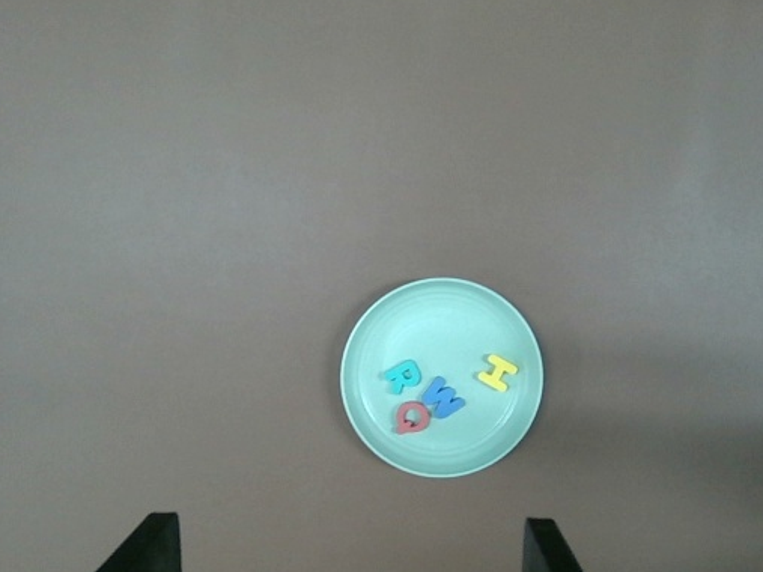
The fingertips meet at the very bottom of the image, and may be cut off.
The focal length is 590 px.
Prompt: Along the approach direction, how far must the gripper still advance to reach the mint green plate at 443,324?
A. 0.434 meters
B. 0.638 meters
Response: A

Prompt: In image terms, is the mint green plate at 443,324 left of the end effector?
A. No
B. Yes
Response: A

